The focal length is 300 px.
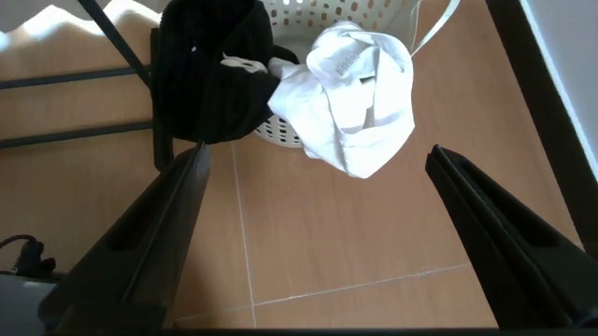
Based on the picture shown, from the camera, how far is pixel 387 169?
0.781 metres

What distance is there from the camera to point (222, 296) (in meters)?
0.674

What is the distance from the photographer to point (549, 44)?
79.1cm

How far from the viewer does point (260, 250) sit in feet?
2.316

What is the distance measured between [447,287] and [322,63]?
59.2 cm

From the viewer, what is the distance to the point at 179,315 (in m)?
0.660

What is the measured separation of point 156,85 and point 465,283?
773 mm

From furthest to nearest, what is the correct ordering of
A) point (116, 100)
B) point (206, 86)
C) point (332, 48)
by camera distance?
point (116, 100), point (332, 48), point (206, 86)

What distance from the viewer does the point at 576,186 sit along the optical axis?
774mm

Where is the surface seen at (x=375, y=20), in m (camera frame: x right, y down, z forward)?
(0.167, -0.323, 0.663)

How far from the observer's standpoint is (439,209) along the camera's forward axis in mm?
762

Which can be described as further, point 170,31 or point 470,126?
point 470,126

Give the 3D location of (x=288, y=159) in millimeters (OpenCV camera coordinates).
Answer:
(-25, -22, 773)

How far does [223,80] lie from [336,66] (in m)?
0.169

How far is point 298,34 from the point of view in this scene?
2.655ft

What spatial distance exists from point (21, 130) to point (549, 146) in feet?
4.527

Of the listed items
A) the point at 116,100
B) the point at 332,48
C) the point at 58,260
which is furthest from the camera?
the point at 116,100

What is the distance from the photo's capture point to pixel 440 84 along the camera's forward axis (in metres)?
0.873

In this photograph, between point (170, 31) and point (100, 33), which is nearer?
point (170, 31)

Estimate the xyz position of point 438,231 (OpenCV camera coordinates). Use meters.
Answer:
(0.344, 0.157, 0.747)

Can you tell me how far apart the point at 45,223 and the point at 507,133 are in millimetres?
1195

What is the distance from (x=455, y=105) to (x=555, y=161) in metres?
0.300

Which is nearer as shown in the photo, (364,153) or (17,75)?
(364,153)
